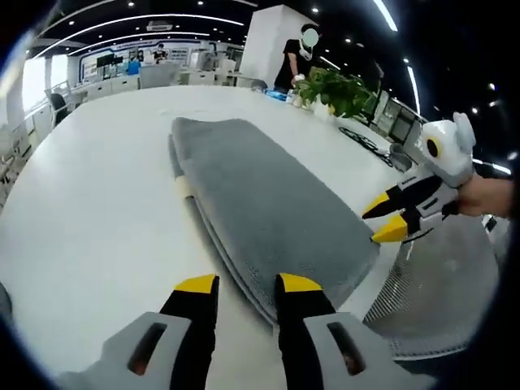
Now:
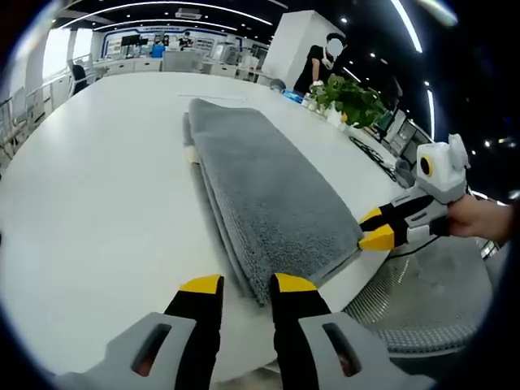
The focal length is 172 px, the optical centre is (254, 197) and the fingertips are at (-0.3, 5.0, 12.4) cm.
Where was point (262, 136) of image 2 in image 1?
[251, 147]
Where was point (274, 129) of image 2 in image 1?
[263, 136]
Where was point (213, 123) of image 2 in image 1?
[199, 141]
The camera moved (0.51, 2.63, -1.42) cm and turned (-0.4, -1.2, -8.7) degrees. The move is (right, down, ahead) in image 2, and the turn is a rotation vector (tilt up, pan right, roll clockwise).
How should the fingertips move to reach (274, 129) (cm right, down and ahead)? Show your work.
Match in image 1: (263, 136)
Lens distortion: too large to triangulate
Depth ≈ 31.7 cm
Right of the camera ≈ 4.0 cm
Down from the camera ≈ -13.2 cm
Offset = (right, down, depth) - fingertips = (4.0, -13.2, 31.7) - (-0.3, 5.0, 12.4) = (4.3, -18.2, 19.3) cm
Between the fingers? no
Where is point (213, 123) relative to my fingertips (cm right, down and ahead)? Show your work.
Match in image 1: (199, 141)
Lens distortion: too large to triangulate
Depth ≈ 26.5 cm
Right of the camera ≈ -6.9 cm
Down from the camera ≈ -12.5 cm
Offset = (right, down, depth) - fingertips = (-6.9, -12.5, 26.5) - (-0.3, 5.0, 12.4) = (-6.6, -17.5, 14.1) cm
Between the fingers? no
